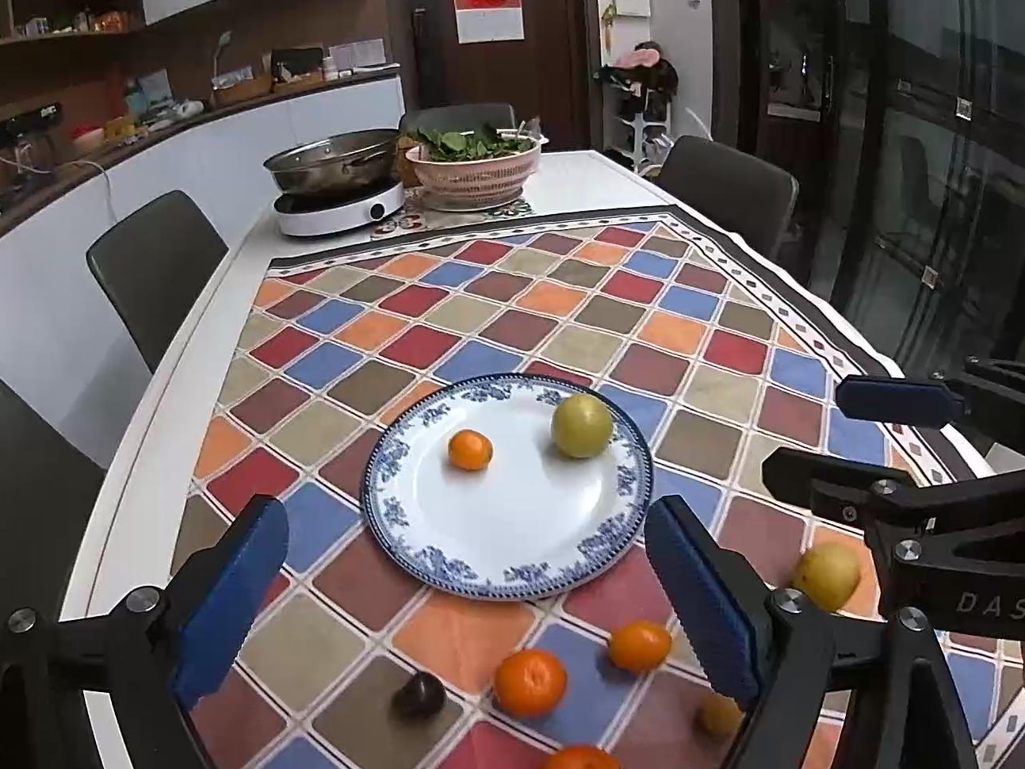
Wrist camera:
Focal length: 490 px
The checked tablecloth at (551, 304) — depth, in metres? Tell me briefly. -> From the viewpoint of this photo, the checked tablecloth at (551, 304) is 0.566 metres away.
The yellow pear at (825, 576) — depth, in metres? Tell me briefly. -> From the viewpoint of this photo, the yellow pear at (825, 576) is 0.218 metres away.
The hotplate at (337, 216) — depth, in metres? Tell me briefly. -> From the viewpoint of this photo, the hotplate at (337, 216) is 0.777 metres away.
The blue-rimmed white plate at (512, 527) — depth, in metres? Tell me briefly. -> From the viewpoint of this photo, the blue-rimmed white plate at (512, 527) is 0.327 metres away.
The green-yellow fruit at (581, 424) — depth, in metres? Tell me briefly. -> From the viewpoint of this photo, the green-yellow fruit at (581, 424) is 0.352 metres away.
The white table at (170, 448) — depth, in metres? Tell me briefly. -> From the viewpoint of this photo, the white table at (170, 448) is 0.423 metres away.
